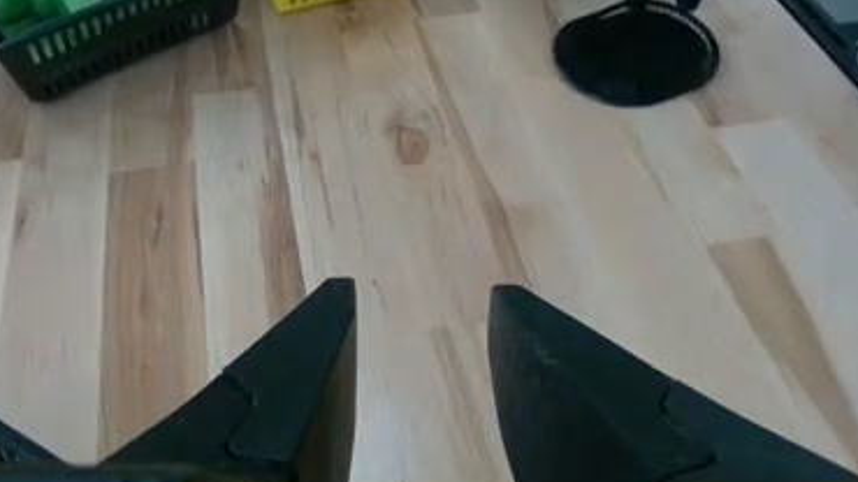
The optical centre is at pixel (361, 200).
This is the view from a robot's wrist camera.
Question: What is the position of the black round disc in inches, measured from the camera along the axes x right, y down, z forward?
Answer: (6.2, -3.3, 16.7)

